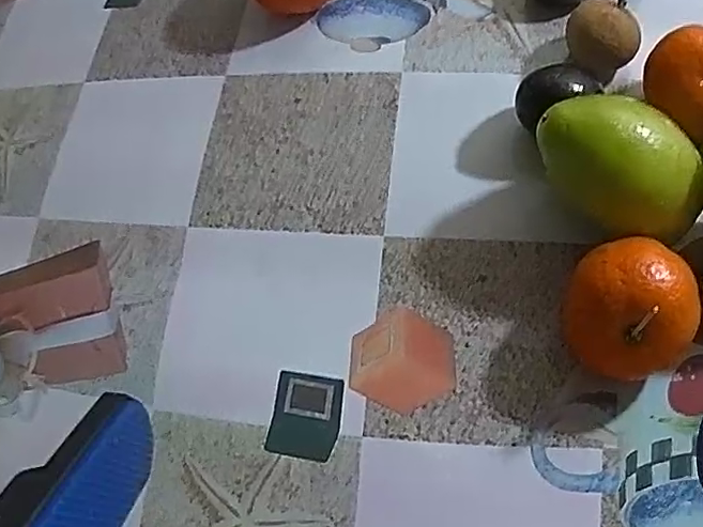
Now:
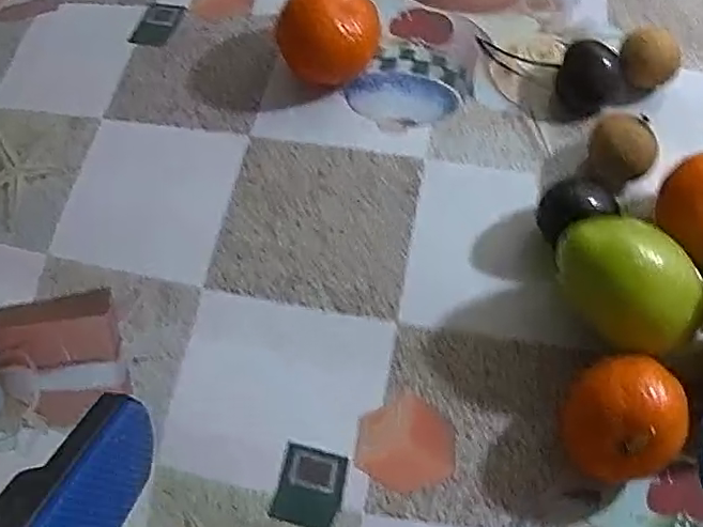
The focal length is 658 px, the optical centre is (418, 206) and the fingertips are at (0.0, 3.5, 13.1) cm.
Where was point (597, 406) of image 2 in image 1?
[596, 293]
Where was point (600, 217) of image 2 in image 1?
[580, 97]
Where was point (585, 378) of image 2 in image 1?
[581, 266]
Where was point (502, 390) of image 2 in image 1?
[499, 295]
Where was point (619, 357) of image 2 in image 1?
[616, 241]
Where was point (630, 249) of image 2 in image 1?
[612, 123]
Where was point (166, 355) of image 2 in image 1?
[155, 298]
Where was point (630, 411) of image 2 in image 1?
[631, 294]
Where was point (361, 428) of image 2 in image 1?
[354, 348]
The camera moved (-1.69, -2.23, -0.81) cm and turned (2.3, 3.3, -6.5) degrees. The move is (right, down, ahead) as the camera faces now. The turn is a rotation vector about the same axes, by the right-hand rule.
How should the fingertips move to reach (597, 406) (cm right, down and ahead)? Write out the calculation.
In image 1: (596, 293)
Lens distortion: too large to triangulate
Depth ≈ 16.9 cm
Right of the camera ≈ 4.9 cm
Down from the camera ≈ 5.5 cm
Offset = (right, down, depth) - fingertips = (4.9, 5.5, 16.9) - (0.0, 3.5, 13.1) = (4.9, 2.0, 3.8) cm
Between the fingers? no
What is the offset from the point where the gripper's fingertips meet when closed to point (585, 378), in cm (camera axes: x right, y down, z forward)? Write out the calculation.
In image 1: (581, 266)
Lens distortion: too large to triangulate
Depth ≈ 17.6 cm
Right of the camera ≈ 4.7 cm
Down from the camera ≈ 4.8 cm
Offset = (right, down, depth) - fingertips = (4.7, 4.8, 17.6) - (0.0, 3.5, 13.1) = (4.7, 1.3, 4.5) cm
Between the fingers? no
